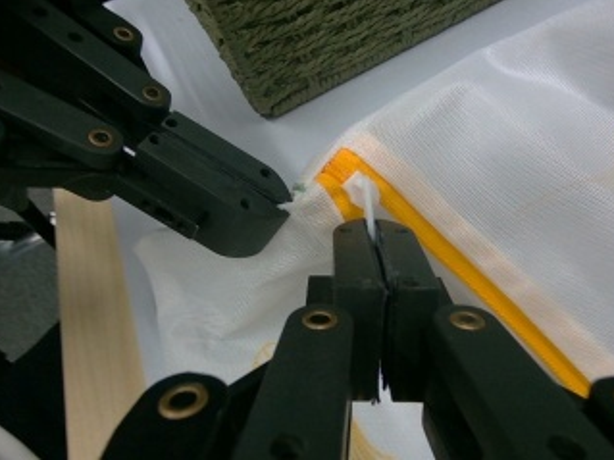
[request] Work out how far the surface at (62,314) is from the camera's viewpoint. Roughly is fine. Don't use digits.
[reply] twenty-one centimetres
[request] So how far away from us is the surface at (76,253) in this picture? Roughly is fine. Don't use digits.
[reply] twenty-three centimetres
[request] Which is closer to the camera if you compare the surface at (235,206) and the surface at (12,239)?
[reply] the surface at (235,206)
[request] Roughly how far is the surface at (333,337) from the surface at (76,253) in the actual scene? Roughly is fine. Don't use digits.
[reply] twenty-one centimetres
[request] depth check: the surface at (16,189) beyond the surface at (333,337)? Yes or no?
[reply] yes
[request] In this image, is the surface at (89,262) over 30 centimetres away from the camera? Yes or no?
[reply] no
